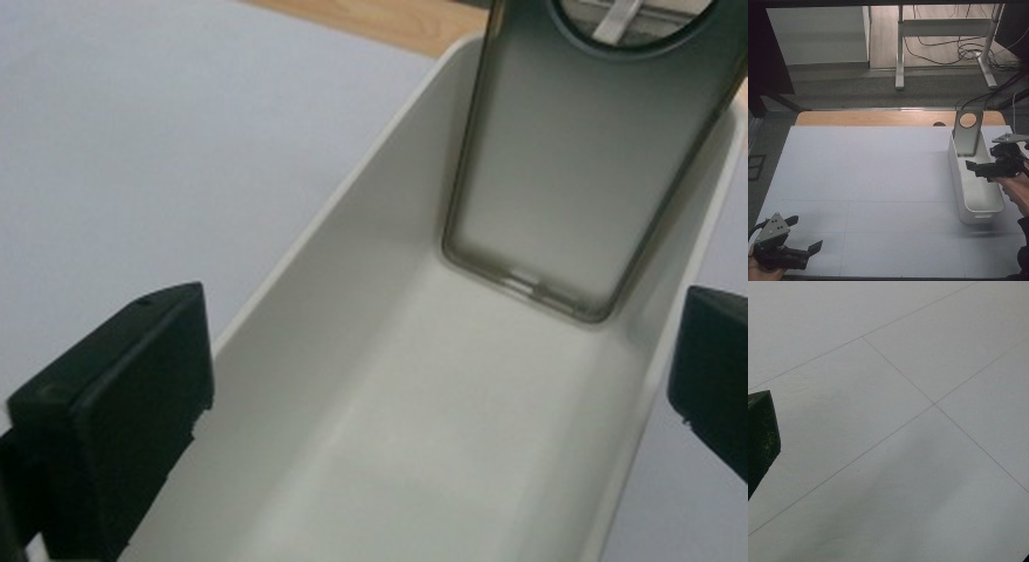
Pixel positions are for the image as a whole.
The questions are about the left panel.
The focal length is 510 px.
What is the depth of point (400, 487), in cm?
19.3
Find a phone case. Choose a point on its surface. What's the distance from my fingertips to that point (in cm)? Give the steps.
Where the fingertips would meet: at (432, 311), depth ~ 11.2 cm
Phone case: at (587, 177), depth ~ 18.9 cm
Forward = object depth - fingertip depth = 18.9 - 11.2 = 7.7 cm
Right of the fingertips ~ 6.4 cm
Down from the fingertips ~ -4.5 cm
Total distance = sqrt(forward**2 + right**2 + down**2) = sqrt(7.7**2 + 6.4**2 + (-4.5)**2) = 11.0 cm
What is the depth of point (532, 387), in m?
0.211
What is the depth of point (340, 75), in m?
0.336
